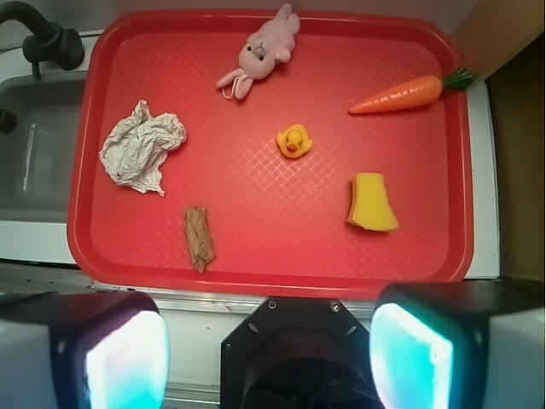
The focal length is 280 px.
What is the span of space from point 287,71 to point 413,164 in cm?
17.3

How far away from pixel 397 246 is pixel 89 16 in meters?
0.446

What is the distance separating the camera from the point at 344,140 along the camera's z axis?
0.996 feet

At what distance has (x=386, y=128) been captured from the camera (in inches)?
11.89

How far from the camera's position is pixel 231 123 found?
1.018 feet

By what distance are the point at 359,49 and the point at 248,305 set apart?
31.0 centimetres

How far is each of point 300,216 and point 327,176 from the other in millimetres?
52

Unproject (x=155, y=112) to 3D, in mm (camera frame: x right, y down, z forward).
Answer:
(-117, -109, 315)

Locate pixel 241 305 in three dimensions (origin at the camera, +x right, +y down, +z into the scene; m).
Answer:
(-0.018, 0.100, 0.290)

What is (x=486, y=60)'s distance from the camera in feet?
0.828

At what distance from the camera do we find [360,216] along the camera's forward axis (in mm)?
278

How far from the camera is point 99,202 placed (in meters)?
0.304

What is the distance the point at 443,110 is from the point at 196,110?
27.5cm

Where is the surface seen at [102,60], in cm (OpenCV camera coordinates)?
(-18.2, -17.3, 31.2)

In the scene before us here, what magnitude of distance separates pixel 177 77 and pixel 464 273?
0.373 metres

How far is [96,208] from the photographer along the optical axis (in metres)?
0.304

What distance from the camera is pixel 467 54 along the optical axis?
0.920 ft

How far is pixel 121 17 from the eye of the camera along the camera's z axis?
316mm
